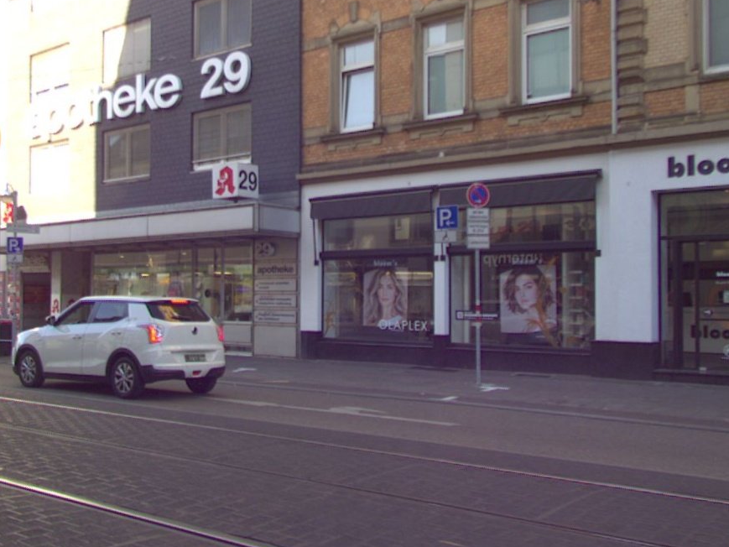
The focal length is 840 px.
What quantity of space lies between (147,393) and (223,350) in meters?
1.44

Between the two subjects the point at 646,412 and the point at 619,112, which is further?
the point at 619,112

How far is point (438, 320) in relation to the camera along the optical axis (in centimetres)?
1971

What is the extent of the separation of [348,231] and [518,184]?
16.8 ft

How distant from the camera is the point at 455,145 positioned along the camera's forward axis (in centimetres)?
1819

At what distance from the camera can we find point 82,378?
1288 cm

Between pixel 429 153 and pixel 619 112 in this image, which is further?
pixel 429 153

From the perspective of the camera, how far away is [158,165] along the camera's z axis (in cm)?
2327

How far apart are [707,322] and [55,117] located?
1940 centimetres

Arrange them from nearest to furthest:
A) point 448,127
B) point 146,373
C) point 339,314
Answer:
1. point 146,373
2. point 448,127
3. point 339,314

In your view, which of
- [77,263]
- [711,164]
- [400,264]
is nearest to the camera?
[711,164]

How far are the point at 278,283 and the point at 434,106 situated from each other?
5625mm

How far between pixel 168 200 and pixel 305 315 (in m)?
5.70

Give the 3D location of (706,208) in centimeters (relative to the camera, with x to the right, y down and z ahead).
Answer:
(625, -117, 1649)

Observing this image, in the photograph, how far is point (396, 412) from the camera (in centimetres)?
1206

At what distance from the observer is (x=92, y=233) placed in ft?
73.6

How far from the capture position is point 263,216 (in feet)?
63.3

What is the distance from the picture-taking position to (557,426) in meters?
10.9

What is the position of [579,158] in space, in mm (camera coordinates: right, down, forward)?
(4030, -2115, 16652)

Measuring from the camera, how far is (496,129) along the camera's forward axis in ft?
57.9

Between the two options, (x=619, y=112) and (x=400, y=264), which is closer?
(x=619, y=112)

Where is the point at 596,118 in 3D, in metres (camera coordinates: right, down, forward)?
(4.30, -2.83, 16.52)

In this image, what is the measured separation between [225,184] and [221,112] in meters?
3.05
